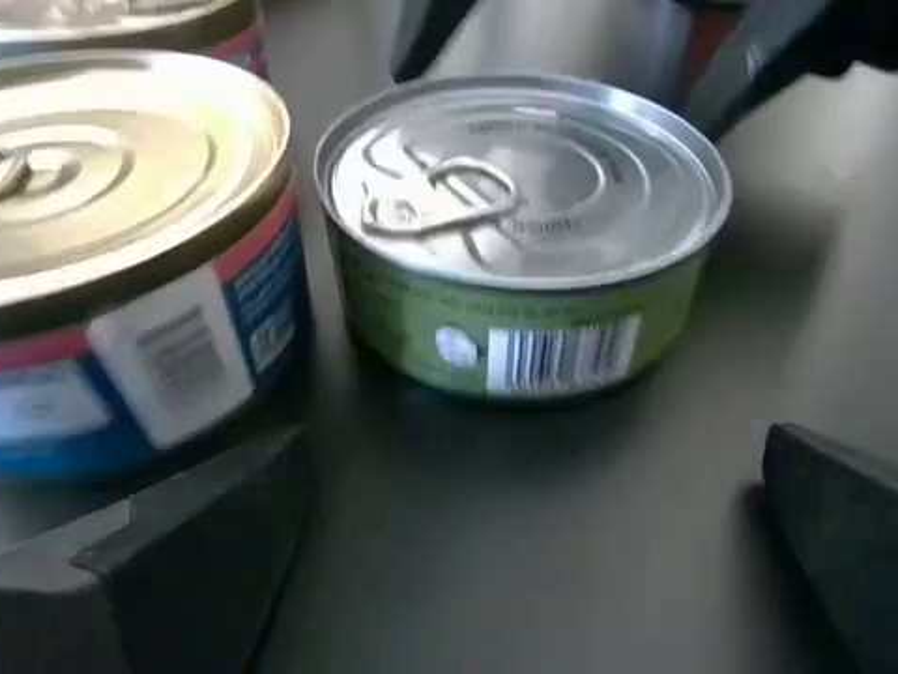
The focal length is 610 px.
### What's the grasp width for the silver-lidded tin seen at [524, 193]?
About 2.7 inches across.

